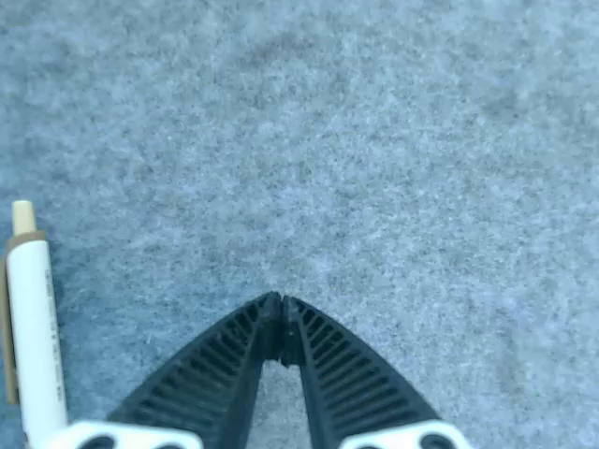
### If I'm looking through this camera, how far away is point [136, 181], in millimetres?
137 mm

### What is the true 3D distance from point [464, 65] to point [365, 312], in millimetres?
98 mm

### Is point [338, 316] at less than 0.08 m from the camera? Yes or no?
no

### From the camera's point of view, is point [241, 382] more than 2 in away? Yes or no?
yes

